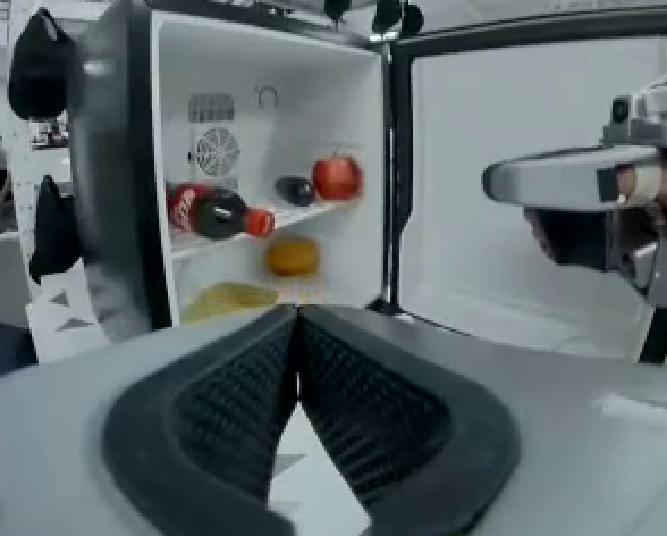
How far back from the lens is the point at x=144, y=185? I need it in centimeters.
26.0 cm.
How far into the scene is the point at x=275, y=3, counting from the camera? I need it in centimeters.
159.8 cm.
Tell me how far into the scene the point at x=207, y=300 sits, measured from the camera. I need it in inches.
20.5 in.
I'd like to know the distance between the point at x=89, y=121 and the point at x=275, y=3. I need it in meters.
1.896 m.
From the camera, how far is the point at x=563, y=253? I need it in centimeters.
23.5 cm.
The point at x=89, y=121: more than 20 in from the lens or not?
Nope.
